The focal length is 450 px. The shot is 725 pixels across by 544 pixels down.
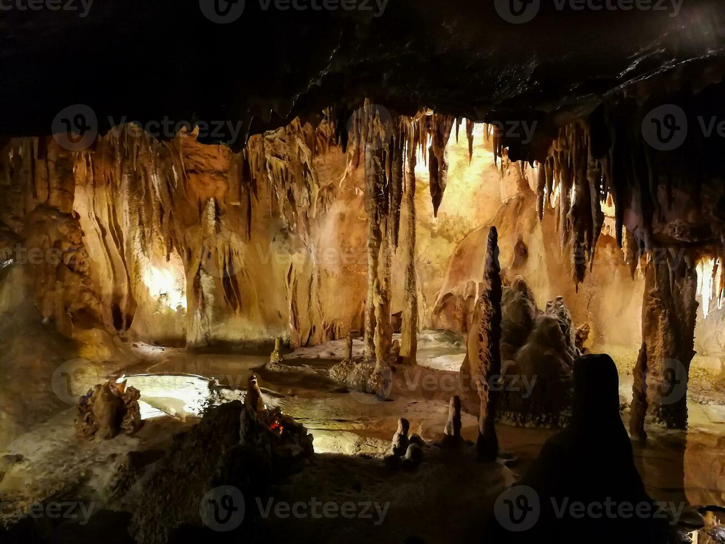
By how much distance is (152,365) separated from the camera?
9.70 m

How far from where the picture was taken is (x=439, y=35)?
396cm

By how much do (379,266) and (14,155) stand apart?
626cm

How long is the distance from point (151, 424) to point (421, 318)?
36.3 ft

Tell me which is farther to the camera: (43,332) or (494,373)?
(43,332)

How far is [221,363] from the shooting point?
34.1 feet

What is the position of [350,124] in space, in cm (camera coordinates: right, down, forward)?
(-22, -277, 850)

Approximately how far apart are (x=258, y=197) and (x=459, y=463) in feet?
29.0

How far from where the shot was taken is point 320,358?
1147cm

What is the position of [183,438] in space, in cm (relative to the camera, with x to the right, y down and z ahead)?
(-207, 192, 524)

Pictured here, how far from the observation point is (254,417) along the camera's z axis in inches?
202

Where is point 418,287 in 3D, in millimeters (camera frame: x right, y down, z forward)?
(2006, 566, 16219)

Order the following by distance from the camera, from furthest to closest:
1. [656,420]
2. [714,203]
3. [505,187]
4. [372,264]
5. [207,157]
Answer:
[505,187] > [207,157] > [372,264] > [656,420] > [714,203]

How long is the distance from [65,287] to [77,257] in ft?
1.83

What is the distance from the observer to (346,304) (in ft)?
47.4

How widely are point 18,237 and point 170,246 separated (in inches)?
196

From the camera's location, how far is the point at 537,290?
1315cm

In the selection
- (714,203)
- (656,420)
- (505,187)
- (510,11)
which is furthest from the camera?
(505,187)

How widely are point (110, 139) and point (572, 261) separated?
8997 mm

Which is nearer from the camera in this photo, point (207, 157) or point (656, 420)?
point (656, 420)

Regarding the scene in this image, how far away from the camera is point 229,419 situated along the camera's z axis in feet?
16.9

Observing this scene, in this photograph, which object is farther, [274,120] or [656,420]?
[656,420]

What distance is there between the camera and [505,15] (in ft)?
11.9
